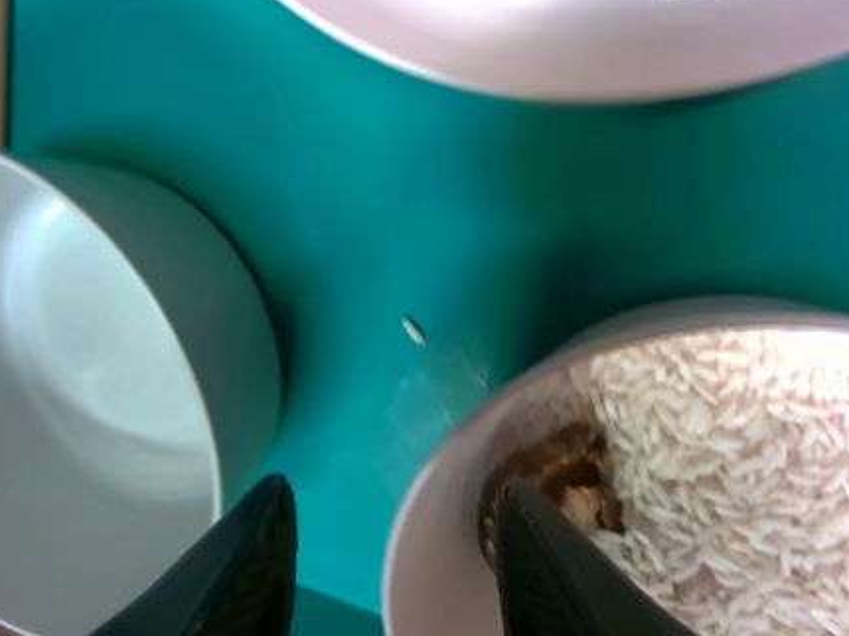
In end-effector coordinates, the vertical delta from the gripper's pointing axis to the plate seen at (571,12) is 6.7 cm up.
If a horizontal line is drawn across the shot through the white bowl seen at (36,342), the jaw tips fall below it.
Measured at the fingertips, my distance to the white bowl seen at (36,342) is 14.1 cm.
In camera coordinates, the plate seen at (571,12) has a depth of 11.7 cm.
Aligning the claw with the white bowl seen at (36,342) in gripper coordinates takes 10.6 cm left and 2.4 cm down.
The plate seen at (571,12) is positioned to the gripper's right.
